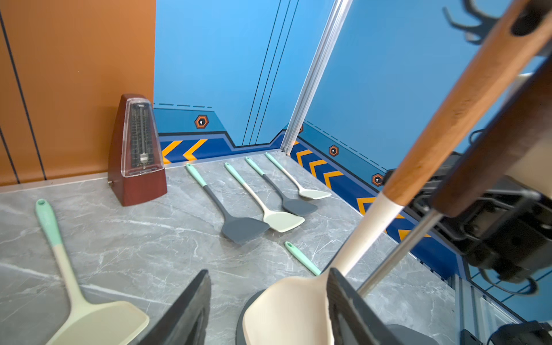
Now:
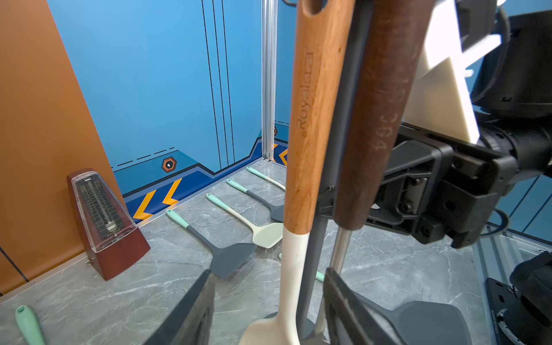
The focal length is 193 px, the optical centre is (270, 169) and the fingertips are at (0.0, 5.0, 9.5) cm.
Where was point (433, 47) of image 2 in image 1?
out of view
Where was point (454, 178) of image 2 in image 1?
[528, 221]
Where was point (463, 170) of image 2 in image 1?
[539, 217]
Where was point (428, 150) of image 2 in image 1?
[519, 188]
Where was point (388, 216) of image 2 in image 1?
[451, 230]
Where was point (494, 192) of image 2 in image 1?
out of view
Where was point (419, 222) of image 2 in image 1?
[477, 245]
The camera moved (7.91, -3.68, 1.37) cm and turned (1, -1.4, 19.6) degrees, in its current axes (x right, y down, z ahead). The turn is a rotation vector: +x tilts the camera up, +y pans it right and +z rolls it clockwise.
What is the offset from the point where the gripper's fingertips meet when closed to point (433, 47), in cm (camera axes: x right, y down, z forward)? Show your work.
In image 1: out of view, so can't triangulate
Depth ≈ 10.1 cm
Right of the camera ≈ 8.6 cm
Down from the camera ≈ -6.0 cm
From the fingertips = (right, down, depth) - fingertips = (8.6, -6.0, 10.1) - (0.0, 5.0, 9.5) = (8.6, -11.0, 0.6) cm
Between the fingers? no
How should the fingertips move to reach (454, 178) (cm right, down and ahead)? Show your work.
In image 1: (528, 221)
Lens distortion: small
Without the rotation = (528, 221) rotated by (-1, 1.4, -19.6) degrees = (545, 133)
Disparity in x = 545 - 454 = 91 px
Pixels from centre = 545 - 270 = 275 px
Depth = (focal length · move right - pixels from centre · move ahead) / disparity = (193 · 7.91 - 275 · 1.37) / 91 = (1526.63 - 376.75) / 91 = 1149.88 / 91 = 12.6 cm
Right of the camera = (x - centre x) · depth / focal length = (454 - 270) · 12.6 / 193 = 12.0 cm
Down from the camera = (y - centre y) · depth / focal length = (178 - 169) · 12.6 / 193 = 0.6 cm
From the fingertips = (right, down, depth) - fingertips = (12.0, 0.6, 12.6) - (0.0, 5.0, 9.5) = (12.0, -4.4, 3.1) cm
Between the fingers? no
